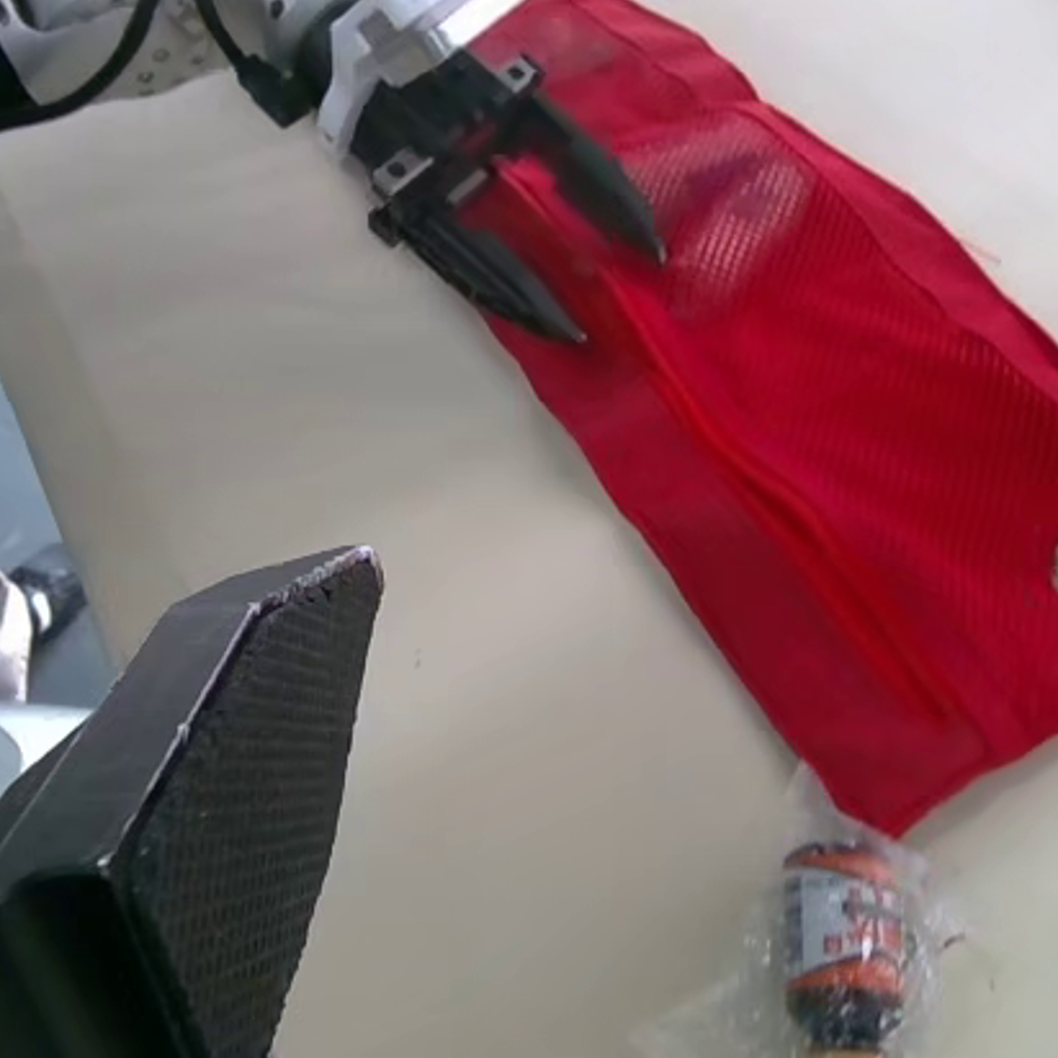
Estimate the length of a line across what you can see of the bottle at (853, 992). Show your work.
Real size ~ 2.9 cm
Edge pixels: (786, 994), (901, 991)
Apparent size = sqrt((901 - 786)**2 + (994 - 991)**2) = 115 px
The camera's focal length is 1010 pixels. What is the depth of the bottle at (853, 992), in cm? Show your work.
Depth = focal length * real size / apparent size = 1010 * 2.9 / 115 = 25.5 cm
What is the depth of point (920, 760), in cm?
27.2
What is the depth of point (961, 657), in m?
0.287
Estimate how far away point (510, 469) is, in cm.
35.6
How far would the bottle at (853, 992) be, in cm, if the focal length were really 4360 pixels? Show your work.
Depth = focal length * real size / apparent size = 4360 * 2.9 / 115 = 109.9 cm
